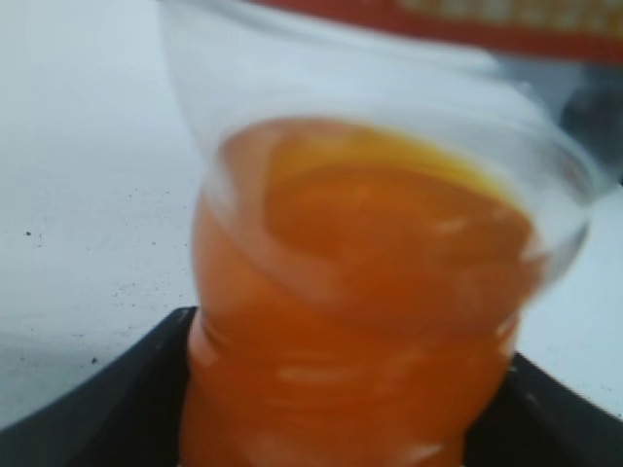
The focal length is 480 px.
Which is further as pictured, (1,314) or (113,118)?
(113,118)

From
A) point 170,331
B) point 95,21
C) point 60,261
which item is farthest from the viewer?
point 95,21

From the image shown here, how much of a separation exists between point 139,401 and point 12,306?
0.338 ft

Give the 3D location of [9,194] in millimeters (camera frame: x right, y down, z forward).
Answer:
(-127, -10, 204)

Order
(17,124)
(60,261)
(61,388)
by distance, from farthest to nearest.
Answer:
(17,124)
(60,261)
(61,388)

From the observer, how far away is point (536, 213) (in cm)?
24.2

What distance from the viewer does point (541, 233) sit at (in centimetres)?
22.9

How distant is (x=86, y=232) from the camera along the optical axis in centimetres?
18.9

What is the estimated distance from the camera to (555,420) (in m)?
0.073

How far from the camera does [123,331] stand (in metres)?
0.154

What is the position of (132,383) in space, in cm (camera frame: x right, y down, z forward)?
(-3.0, 2.8, 8.0)

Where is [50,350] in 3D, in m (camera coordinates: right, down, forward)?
(-0.079, 0.040, 0.146)

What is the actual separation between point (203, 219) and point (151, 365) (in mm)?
121

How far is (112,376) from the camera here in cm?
8.2

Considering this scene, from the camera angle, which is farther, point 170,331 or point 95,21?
point 95,21

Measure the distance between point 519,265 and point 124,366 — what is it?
0.566ft

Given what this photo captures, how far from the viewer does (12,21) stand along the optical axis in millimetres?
362

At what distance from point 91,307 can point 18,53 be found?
0.791ft

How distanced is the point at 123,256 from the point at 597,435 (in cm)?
15.9

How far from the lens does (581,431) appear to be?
0.231 ft

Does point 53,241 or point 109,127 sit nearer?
point 53,241

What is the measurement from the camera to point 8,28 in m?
0.349
